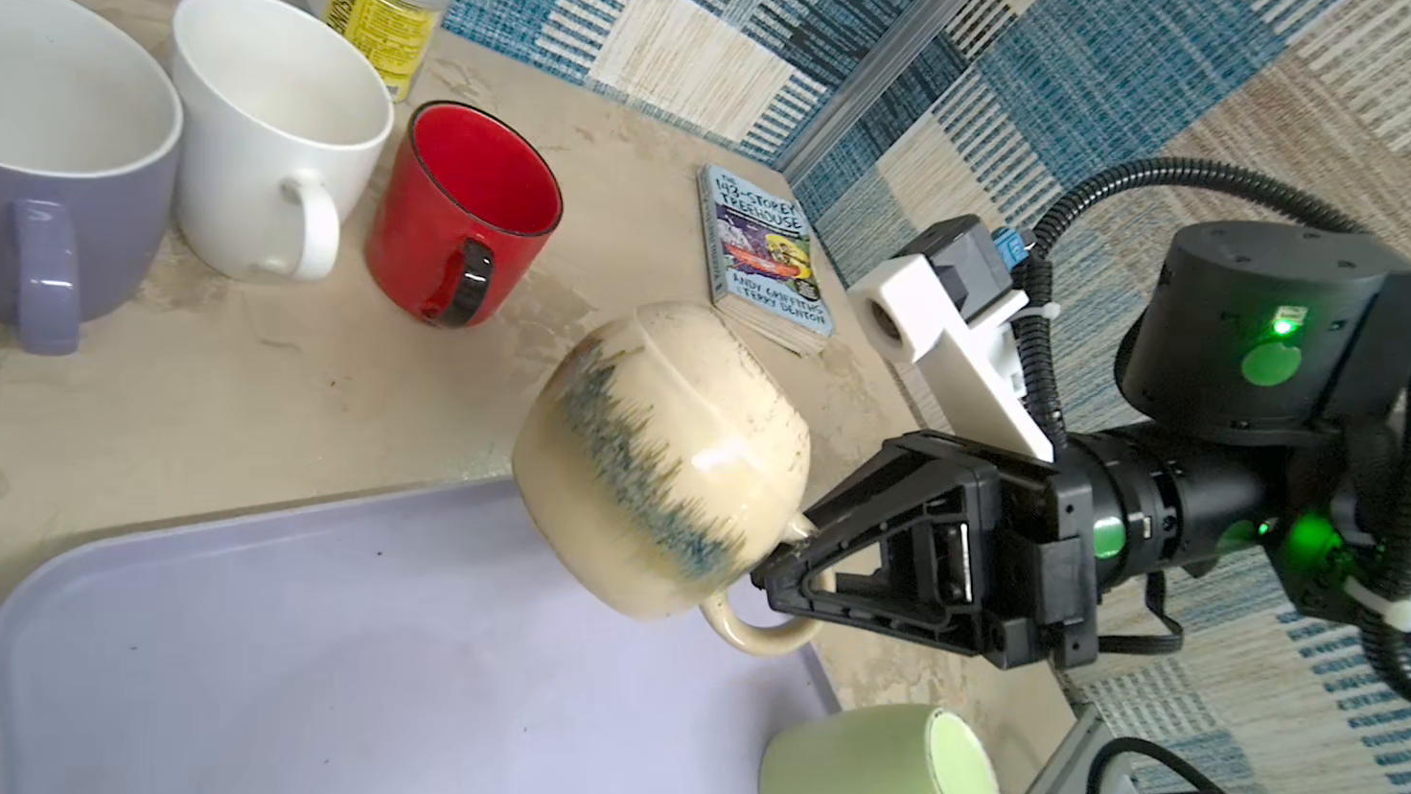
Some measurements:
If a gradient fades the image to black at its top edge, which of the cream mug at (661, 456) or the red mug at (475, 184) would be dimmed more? the red mug
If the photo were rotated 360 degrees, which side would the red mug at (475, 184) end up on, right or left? left
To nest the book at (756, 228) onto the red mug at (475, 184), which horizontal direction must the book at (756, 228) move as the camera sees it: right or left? left
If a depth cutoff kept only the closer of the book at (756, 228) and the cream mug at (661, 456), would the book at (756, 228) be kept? no
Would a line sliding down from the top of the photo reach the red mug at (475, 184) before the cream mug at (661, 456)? yes
